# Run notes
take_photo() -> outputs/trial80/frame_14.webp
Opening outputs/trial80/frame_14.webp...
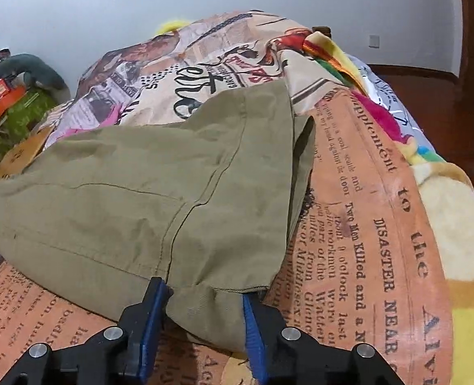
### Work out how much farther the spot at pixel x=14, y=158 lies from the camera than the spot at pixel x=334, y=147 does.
39.3 cm

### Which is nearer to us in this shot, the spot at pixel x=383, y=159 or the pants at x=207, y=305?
The pants at x=207, y=305

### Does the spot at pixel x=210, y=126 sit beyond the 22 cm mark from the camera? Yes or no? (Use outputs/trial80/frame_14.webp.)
Yes

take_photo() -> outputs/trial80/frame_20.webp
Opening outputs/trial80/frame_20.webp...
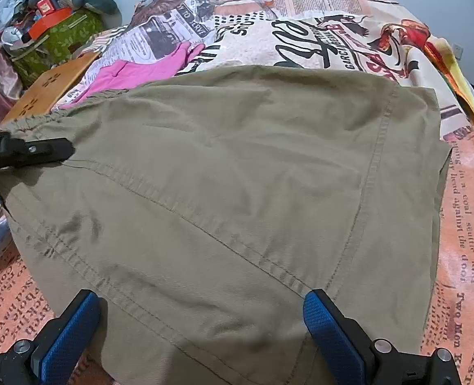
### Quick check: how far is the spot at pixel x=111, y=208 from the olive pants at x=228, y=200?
6.3 cm

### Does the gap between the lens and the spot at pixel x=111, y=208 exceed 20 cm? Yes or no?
No

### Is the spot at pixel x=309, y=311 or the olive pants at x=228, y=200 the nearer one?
The spot at pixel x=309, y=311

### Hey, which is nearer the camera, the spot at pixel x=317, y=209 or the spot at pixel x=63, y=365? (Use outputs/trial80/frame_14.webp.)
The spot at pixel x=63, y=365

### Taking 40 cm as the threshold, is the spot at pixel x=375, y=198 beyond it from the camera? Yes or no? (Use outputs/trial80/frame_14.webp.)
No

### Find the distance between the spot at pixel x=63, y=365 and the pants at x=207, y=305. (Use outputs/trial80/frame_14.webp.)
7.1 cm

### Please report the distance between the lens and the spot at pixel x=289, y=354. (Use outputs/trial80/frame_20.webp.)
8.5 cm

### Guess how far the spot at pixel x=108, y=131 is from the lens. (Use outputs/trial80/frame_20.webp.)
17.1 cm

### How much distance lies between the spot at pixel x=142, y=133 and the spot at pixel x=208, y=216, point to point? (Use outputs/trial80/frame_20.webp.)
8.5 cm

